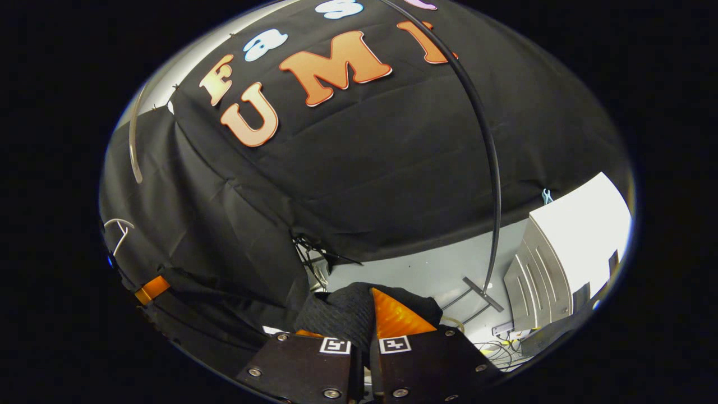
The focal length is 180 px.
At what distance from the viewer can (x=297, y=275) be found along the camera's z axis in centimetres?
112.2

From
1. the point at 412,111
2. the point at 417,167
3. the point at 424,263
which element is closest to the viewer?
the point at 412,111

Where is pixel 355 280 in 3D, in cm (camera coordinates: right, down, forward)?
(-3.6, 63.1, 124.0)

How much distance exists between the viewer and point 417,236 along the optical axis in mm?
1111

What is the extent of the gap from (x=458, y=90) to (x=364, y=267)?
1396mm

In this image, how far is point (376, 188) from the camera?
0.887 m

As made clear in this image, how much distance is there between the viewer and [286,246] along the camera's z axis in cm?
111.9

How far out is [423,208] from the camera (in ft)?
3.104

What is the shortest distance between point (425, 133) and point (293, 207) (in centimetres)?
82.7

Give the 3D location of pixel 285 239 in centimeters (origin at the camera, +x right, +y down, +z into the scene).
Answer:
(-51.5, 26.1, 113.3)

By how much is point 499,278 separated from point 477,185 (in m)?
0.672

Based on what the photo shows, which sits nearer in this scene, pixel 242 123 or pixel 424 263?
pixel 242 123

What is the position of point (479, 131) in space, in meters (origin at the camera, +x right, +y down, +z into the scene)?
(0.545, -0.393, 0.615)

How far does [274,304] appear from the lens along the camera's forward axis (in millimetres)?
851

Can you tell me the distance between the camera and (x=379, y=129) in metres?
0.683

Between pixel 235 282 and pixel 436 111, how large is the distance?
1.368 metres

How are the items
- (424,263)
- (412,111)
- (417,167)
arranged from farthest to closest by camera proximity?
(424,263)
(417,167)
(412,111)

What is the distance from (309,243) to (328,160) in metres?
0.692

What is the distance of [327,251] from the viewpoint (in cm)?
126.6

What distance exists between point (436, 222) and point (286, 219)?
3.050 ft

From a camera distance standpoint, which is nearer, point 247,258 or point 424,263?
point 247,258

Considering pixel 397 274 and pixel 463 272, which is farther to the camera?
pixel 397 274

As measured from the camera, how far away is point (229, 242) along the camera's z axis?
0.767 metres
